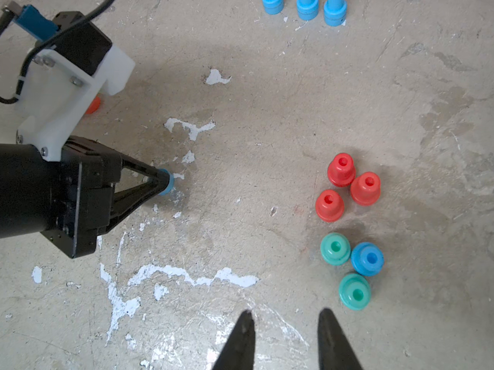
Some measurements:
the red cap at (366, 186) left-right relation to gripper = Right.
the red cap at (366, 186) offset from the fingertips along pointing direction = 12 centimeters.
